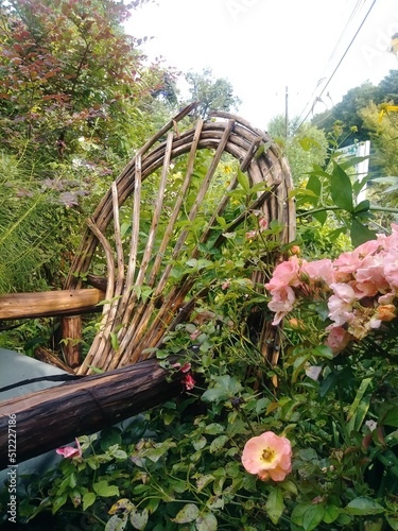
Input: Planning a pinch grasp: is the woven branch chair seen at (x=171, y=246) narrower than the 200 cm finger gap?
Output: Yep
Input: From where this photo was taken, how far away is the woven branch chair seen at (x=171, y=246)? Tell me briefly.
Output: Close to 202 cm.
